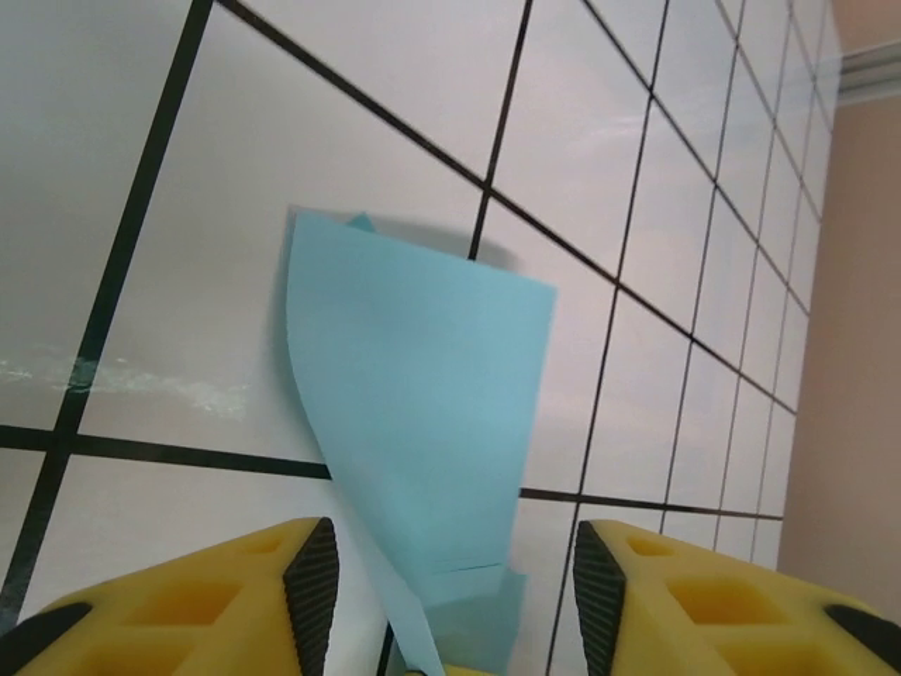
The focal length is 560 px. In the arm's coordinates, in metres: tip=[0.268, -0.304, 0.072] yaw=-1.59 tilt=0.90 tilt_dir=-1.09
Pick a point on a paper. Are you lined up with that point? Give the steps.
Paper: pixel (417, 344)
Where the gripper would land if lowered straight down: (262, 468)
Gap right in the image ≈ 0.047 m
Gap up in the image ≈ 0.028 m
Image right, in the arm's axes = (cos(yaw), sin(yaw)) = (cos(-1.59), sin(-1.59)) = (-0.019, -1.000)
Image up, in the arm's axes = (-sin(yaw), cos(yaw)) = (1.000, -0.019)
Move = gap right · image right + gap up · image up = 0.047 · (-0.019, -1.000) + 0.028 · (1.000, -0.019) = (0.027, -0.048) m
Target = tip + move = (0.268, -0.304) + (0.027, -0.048) = (0.295, -0.352) m
Length of the move = √(0.027² + (-0.048)²) = 0.055 m
Lined up (within 0.02 m)? 0.055 ≥ 0.02, so no
